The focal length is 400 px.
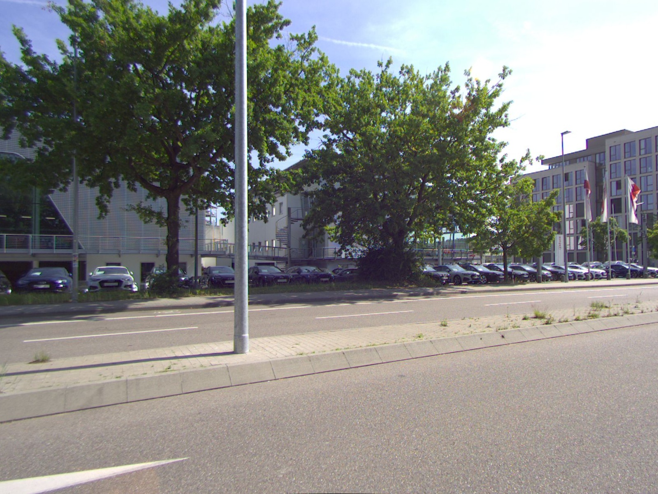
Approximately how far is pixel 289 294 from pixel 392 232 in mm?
9428

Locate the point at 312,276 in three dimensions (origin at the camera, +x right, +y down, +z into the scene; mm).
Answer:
(-921, 1591, 23182)

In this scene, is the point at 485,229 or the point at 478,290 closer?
the point at 478,290

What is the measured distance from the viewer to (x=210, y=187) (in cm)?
1674

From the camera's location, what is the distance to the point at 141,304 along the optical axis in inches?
522

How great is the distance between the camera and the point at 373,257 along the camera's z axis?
2395 centimetres

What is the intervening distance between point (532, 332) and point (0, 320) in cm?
1202

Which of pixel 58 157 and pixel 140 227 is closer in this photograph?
pixel 58 157

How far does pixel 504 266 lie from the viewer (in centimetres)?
2777

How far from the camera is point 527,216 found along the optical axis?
96.0 feet

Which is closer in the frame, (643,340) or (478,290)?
(643,340)

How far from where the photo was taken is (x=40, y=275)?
1707cm

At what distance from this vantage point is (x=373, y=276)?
76.4 feet

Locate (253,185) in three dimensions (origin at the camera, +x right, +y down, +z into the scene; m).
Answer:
(-3.25, -2.56, 17.69)

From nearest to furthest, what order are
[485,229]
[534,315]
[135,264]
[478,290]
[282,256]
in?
1. [534,315]
2. [478,290]
3. [485,229]
4. [135,264]
5. [282,256]

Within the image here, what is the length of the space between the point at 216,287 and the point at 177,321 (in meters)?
8.67

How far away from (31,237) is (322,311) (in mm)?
28884

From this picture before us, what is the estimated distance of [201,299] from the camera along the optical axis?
1418 centimetres

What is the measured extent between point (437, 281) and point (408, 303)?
10.3 meters

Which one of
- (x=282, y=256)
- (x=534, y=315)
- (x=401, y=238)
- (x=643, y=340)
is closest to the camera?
(x=643, y=340)

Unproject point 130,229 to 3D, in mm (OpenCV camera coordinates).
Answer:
(-15986, -1346, 33043)

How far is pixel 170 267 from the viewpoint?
55.6 feet

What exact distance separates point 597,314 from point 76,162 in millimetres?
17168
